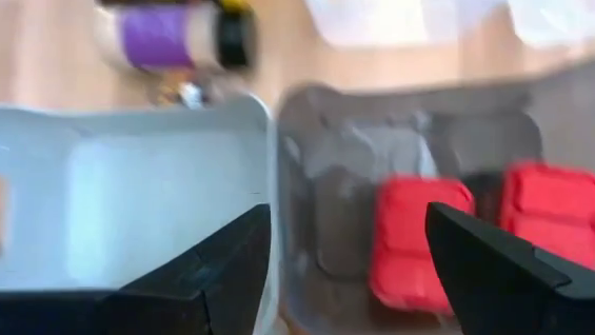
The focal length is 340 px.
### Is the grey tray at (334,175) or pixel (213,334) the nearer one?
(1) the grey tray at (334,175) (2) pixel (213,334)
2

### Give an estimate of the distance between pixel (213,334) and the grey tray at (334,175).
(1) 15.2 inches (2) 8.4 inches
2

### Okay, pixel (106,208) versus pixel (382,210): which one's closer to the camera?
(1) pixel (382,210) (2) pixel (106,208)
1

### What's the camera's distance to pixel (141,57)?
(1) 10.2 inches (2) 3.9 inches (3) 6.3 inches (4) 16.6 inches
1

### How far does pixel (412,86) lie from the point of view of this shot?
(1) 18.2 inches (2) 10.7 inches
2

